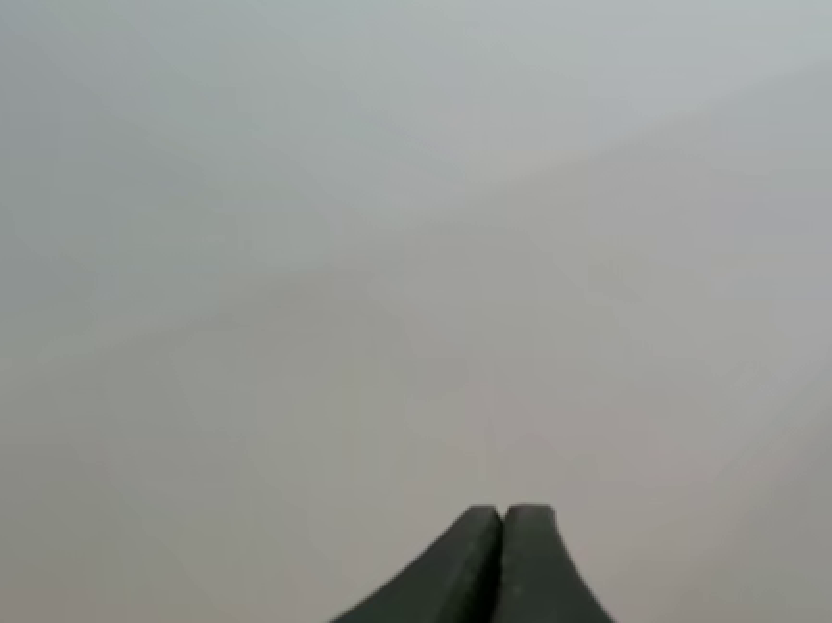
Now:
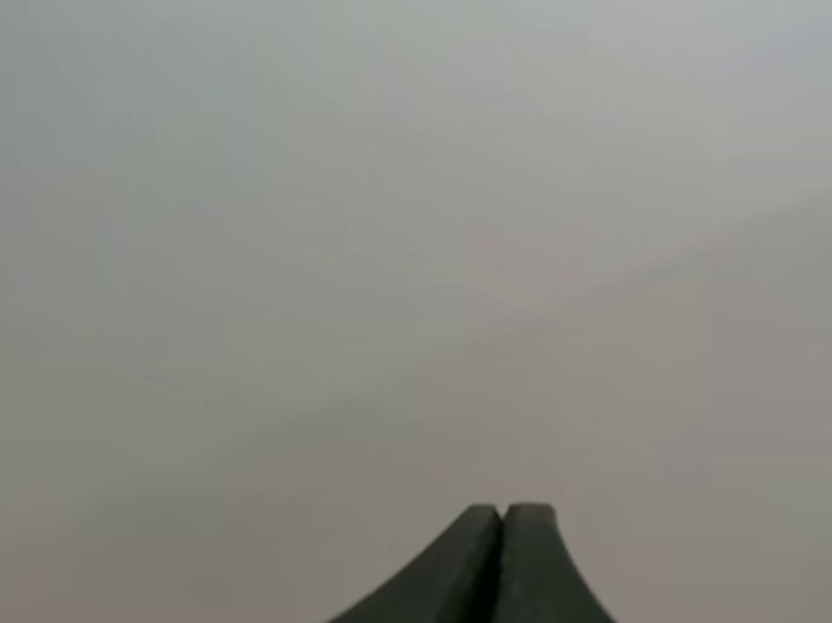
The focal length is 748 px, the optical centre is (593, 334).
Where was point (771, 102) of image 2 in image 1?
[623, 2]
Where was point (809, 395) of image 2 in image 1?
[658, 337]
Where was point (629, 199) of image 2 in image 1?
[448, 121]
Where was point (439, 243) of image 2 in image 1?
[207, 176]
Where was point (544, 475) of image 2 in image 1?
[367, 429]
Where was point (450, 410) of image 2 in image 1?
[248, 366]
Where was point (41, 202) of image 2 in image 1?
out of view
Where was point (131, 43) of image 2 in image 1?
out of view
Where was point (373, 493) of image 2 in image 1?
[168, 455]
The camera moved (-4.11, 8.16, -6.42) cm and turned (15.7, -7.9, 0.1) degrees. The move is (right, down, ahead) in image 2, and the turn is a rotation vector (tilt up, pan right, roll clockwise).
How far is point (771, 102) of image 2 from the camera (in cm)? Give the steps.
Match in image 1: (623, 2)
Lens distortion: small
With the camera's turn undone = (623, 2) rotated by (-15.7, 7.9, -0.1) degrees = (721, 223)
Parallax in y = 223 − 102 = 121 px
Pixels from centre = 223 − 334 = -111 px
Depth = (focal length × move down − pixels from centre × move ahead) / parallax = (748 × 8.16 − (-111) × (-6.42)) / 121 = (6103.68 − 712.62) / 121 = 5391.06 / 121 = 44.6 cm
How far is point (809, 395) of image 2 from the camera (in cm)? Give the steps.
Match in image 1: (658, 337)
Lens distortion: small
With the camera's turn undone = (658, 337) rotated by (-15.7, 7.9, -0.1) degrees = (770, 550)
Parallax in y = 550 − 395 = 155 px
Pixels from centre = 550 − 334 = 216 px
Depth = (focal length × move down − pixels from centre × move ahead) / parallax = (748 × 8.16 − 216 × (-6.42)) / 155 = (6103.68 − (-1386.72)) / 155 = 7490.4 / 155 = 48.3 cm
